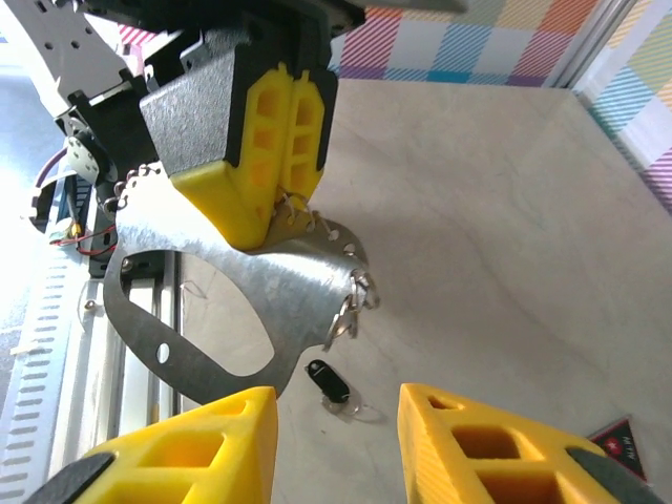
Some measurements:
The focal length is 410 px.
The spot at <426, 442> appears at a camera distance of 2.6 in.
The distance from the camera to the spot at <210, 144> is 5.3 in.
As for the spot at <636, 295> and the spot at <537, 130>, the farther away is the spot at <537, 130>.
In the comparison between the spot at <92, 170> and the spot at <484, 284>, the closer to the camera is the spot at <92, 170>.
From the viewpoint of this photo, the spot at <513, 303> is 18.9 in away.
